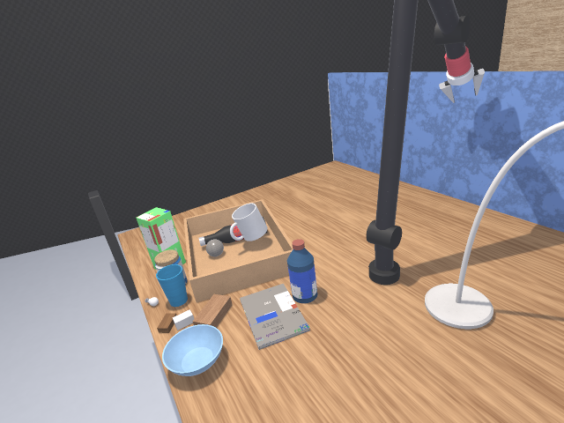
Estimate how far from the lens the bowl seen at (193, 350) is.
0.782 meters
Next, the distance between the bowl seen at (193, 350) and the block seen at (166, 323).
0.117 meters
Quick check: how far is the mug seen at (248, 224) from point (429, 231)?
0.575 meters
Is the separation between the mug seen at (248, 224) and the camera under 0.5 meters? Write 1 for yes and 0 for no.
0
